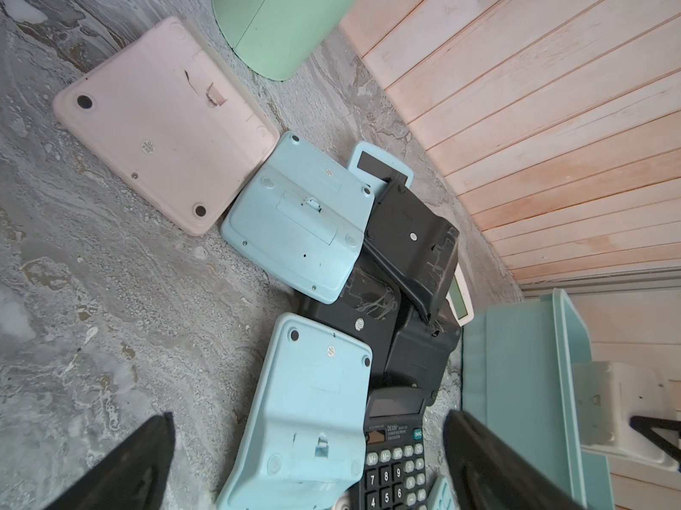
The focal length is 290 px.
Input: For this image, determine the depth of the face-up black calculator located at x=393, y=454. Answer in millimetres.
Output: 300
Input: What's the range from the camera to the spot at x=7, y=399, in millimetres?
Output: 129
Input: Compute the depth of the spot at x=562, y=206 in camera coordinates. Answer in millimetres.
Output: 648
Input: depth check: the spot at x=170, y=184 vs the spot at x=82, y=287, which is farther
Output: spot at x=170, y=184
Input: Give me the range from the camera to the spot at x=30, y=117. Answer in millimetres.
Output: 155
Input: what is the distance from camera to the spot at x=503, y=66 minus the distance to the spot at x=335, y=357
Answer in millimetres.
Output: 211
